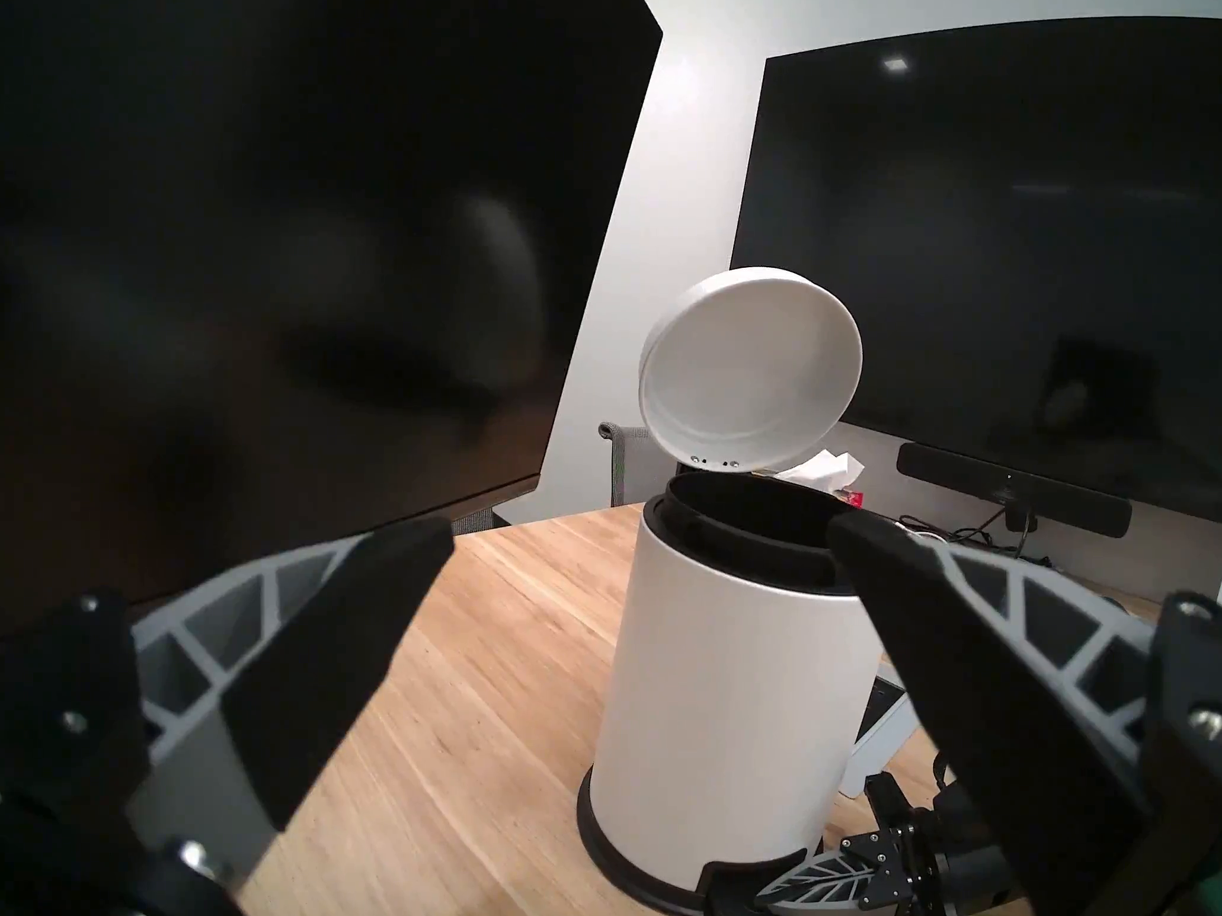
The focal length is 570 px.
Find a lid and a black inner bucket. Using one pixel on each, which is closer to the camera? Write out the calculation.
Lid: pixel (752, 356), depth: about 46.7 cm
Black inner bucket: pixel (725, 531), depth: about 30.6 cm
Compare the depths: 30.6 < 46.7
Closer to the camera: black inner bucket
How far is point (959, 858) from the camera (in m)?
0.28
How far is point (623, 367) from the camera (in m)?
2.04
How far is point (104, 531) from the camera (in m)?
0.15
